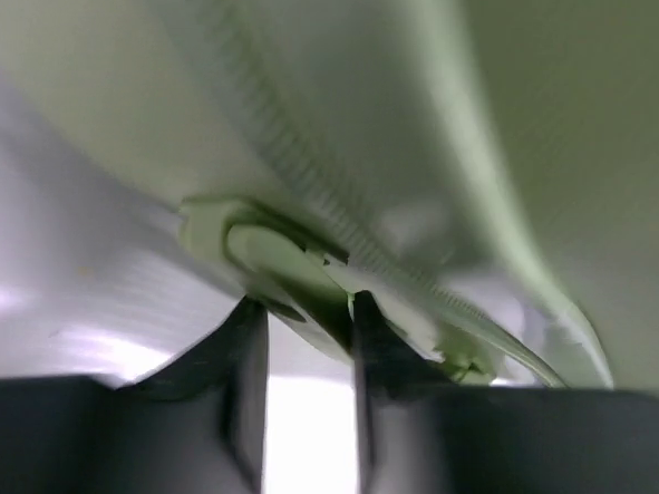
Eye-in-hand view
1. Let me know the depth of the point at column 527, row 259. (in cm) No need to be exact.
It's 16cm away.
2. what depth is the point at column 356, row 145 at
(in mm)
Close to 124mm.
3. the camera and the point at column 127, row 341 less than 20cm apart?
yes
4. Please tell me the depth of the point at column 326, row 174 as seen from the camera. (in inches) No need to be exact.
Close to 5in.
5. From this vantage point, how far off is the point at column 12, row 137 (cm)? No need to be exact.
The camera is 10cm from the point at column 12, row 137.
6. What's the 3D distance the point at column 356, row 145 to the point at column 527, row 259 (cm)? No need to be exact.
8cm or so.
